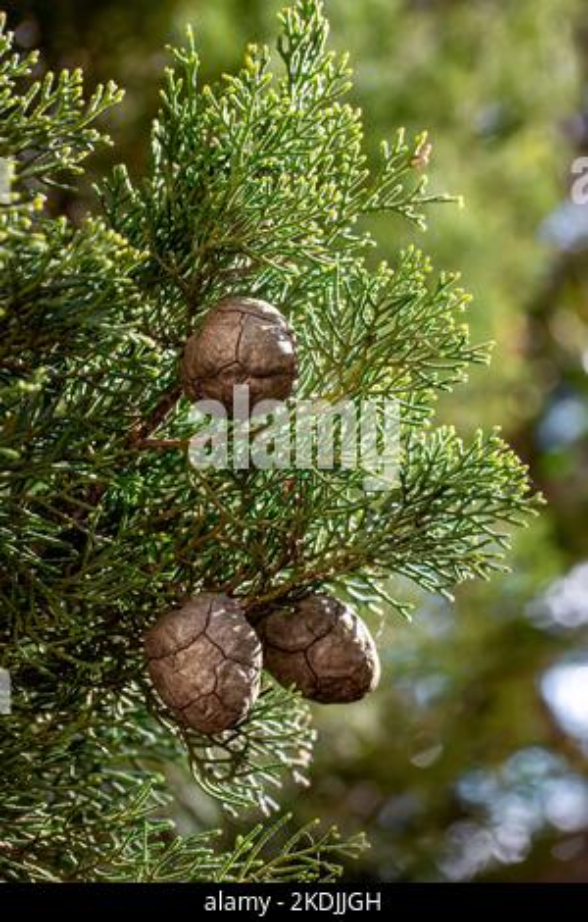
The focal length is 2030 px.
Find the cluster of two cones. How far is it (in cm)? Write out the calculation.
Position in the image: (240, 652)
Opposite edges: (147, 665), (375, 648)
Apparent size = √((375 - 147)² + (665 - 648)²) = 229 px
Actual size ≈ 5.4 cm
Distance = focal length × actual size / apparent size = 2030 × 5.4 / 229 = 47.9 cm
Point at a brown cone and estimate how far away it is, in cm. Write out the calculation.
Position in the image: (204, 662)
Opposite edges: (195, 599), (218, 732)
Apparent size = √((218 - 195)² + (732 - 599)²) = 135 px
Actual size ≈ 3.2 cm
Distance = focal length × actual size / apparent size = 2030 × 3.2 / 135 = 48.1 cm
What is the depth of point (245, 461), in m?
0.50
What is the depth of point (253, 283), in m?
0.51
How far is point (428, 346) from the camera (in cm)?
50.9
